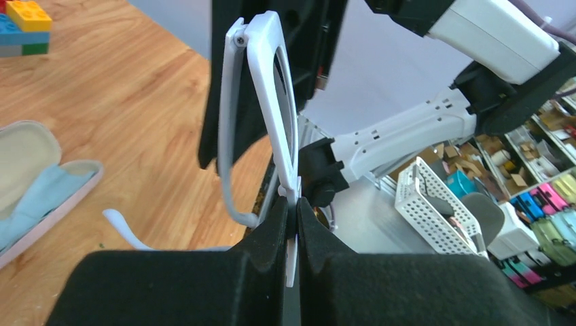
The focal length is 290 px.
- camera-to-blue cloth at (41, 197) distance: 30 cm
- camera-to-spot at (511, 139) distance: 411 cm
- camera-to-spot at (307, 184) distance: 44 cm
